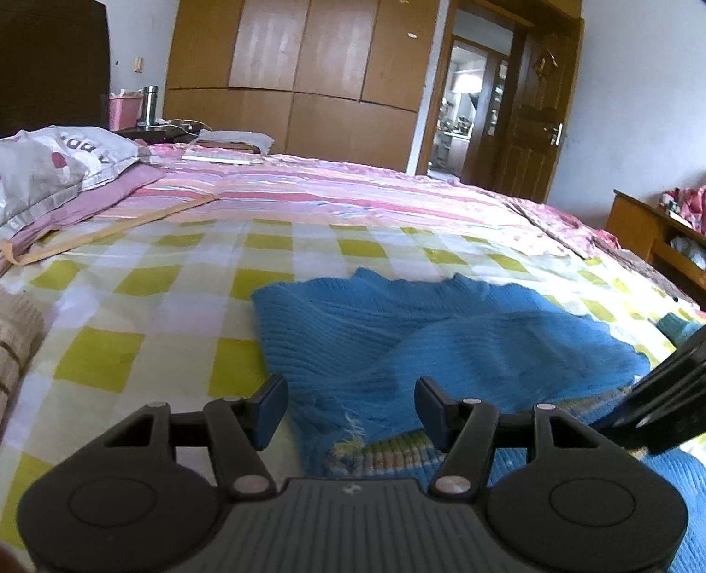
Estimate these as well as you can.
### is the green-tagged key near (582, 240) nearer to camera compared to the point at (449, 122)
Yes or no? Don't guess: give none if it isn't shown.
none

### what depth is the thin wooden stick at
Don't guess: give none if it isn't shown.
approximately 0.35 m

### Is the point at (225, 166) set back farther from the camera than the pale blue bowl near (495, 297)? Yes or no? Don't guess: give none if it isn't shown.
none

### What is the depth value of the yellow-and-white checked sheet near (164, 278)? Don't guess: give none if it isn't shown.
approximately 0.28 m

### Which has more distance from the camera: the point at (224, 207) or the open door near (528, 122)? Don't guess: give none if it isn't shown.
the open door near (528, 122)

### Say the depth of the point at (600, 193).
approximately 1.86 m

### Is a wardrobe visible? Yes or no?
yes

